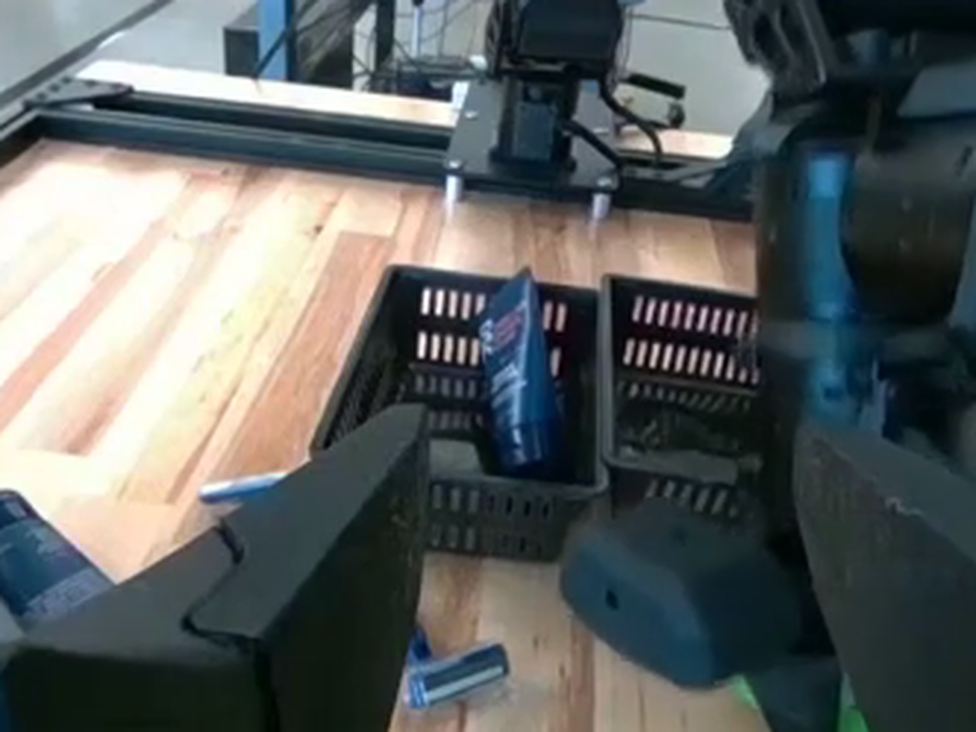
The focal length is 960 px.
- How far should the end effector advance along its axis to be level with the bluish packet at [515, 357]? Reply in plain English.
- The gripper's remaining advance to be level with the bluish packet at [515, 357] is 30.5 centimeters.
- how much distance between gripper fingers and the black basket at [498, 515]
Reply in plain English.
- Distance from the claw tips to the black basket at [498, 515] is estimated at 26.3 centimeters.
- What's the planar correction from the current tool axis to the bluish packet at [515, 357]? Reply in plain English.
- To line the gripper up with the bluish packet at [515, 357] in its own frame, it should move 1.9 centimeters to the left and 11.6 centimeters down.
